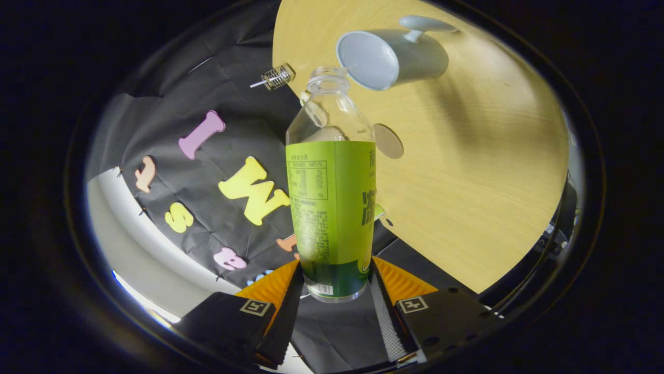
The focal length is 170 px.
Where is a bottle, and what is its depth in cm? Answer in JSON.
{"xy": [332, 208], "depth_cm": 9.2}
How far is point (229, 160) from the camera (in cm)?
71.3
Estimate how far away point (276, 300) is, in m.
0.077
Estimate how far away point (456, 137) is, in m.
0.197
